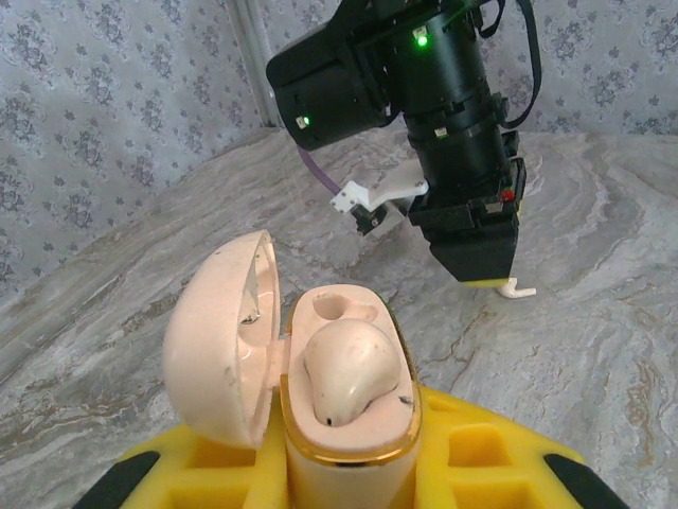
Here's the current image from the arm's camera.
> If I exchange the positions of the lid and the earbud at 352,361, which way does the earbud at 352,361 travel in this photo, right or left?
left
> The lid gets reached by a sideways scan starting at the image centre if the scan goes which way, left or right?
left
